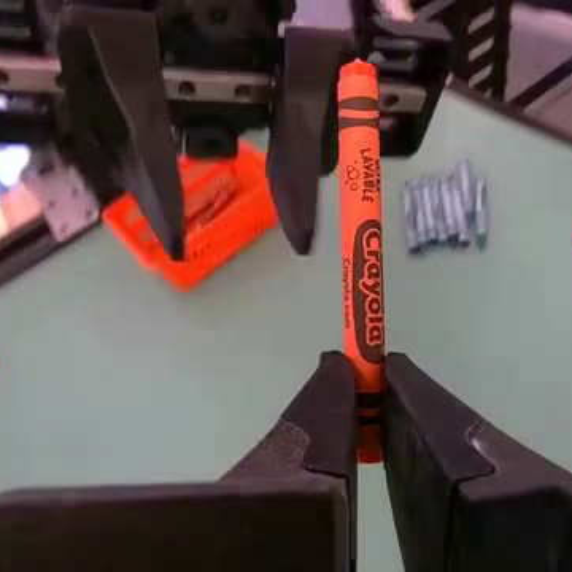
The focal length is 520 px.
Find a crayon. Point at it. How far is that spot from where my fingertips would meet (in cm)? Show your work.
Where the fingertips would meet: at (368, 382), depth: about 11.0 cm
Crayon: at (356, 80), depth: about 10.2 cm
Ahead = object depth - fingertip depth = 10.2 - 11.0 = -0.8 cm
Right of the fingertips: about -0.3 cm
Down from the fingertips: about -6.1 cm
Straight-line distance = sqrt(ahead^2 + right^2 + down^2) = sqrt((-0.8)^2 + (-0.3)^2 + (-6.1)^2) = 6.2 cm
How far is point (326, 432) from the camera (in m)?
0.071
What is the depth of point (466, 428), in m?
0.072
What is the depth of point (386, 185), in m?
0.524
